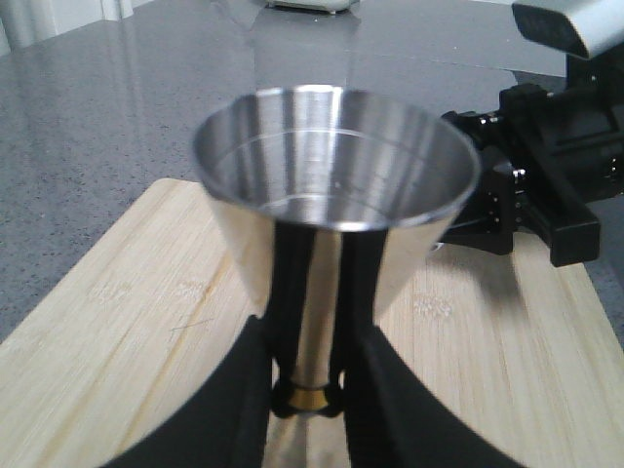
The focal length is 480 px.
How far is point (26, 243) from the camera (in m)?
0.295
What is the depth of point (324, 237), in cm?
6.5
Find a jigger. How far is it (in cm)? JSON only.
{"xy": [334, 184], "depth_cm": 11.2}
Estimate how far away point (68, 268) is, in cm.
27.9
